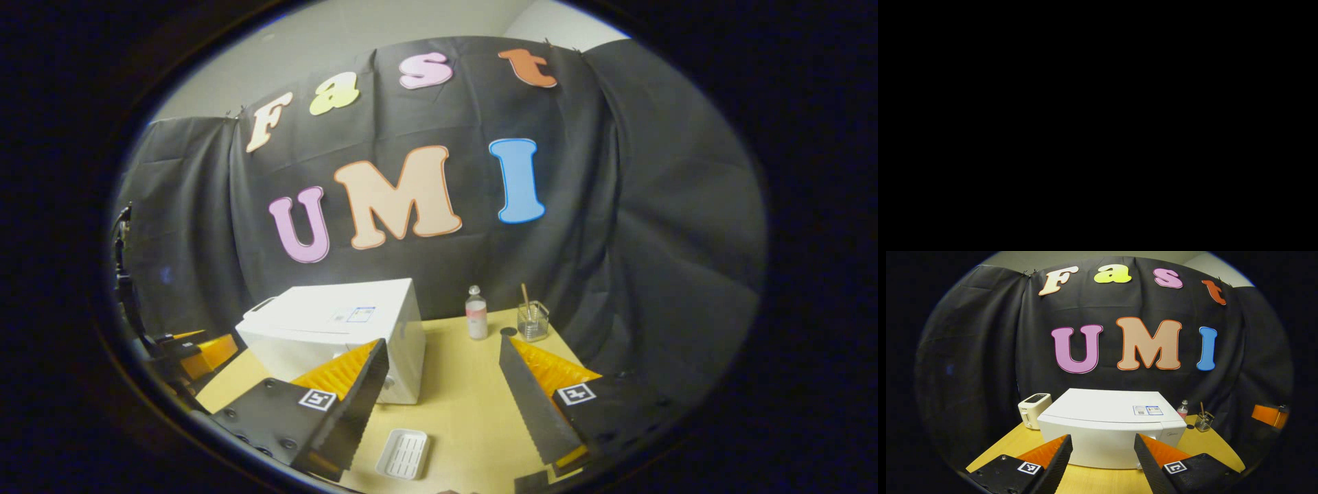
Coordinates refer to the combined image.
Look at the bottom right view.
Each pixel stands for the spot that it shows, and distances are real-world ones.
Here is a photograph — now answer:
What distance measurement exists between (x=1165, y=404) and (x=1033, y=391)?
81.5 centimetres

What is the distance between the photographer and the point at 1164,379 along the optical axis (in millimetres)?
652

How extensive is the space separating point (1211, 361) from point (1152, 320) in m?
0.467

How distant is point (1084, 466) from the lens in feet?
1.026

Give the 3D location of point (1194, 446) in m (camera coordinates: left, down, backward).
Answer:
(-0.403, 0.353, -0.351)

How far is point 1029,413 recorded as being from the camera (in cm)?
51.0

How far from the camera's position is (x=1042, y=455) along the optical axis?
0.284ft

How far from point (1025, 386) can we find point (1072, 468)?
0.687 meters

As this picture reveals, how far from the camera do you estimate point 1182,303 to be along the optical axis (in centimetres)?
57.5

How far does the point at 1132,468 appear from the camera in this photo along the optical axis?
0.928 feet

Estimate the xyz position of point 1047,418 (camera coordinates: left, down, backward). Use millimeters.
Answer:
(139, 129, -283)

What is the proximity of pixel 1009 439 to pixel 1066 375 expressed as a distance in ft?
1.722

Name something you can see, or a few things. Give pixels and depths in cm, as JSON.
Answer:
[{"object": "white microwave", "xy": [1111, 426], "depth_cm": 25.9}, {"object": "cream toaster", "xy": [1034, 410], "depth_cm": 51.5}]

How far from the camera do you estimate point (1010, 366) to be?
2.363 feet

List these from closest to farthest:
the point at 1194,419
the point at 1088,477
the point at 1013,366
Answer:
the point at 1088,477
the point at 1194,419
the point at 1013,366

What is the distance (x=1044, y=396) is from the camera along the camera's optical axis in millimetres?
625

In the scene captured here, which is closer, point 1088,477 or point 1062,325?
point 1088,477
